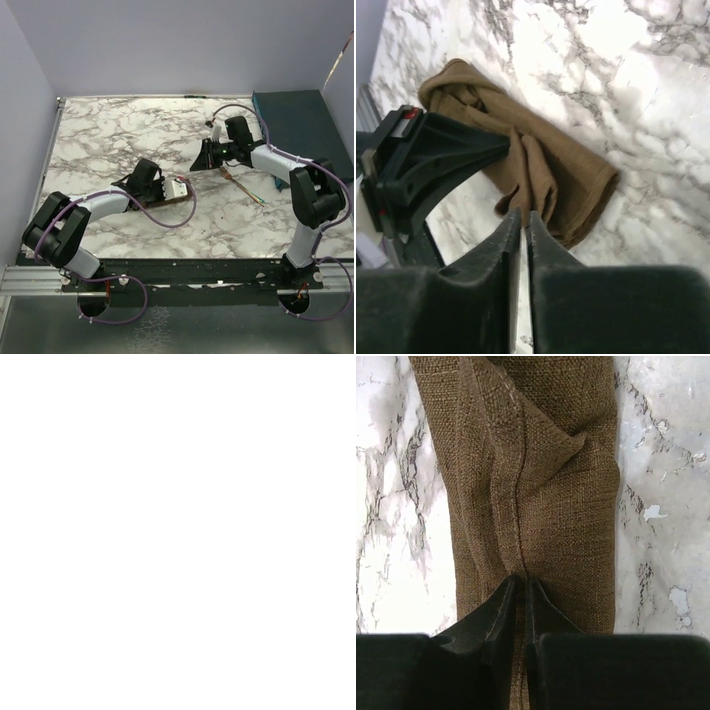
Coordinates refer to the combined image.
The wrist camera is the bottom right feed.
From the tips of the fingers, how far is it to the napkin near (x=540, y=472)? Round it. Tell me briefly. The gap between the jaw tips and the napkin near (x=540, y=472) is about 2 inches.
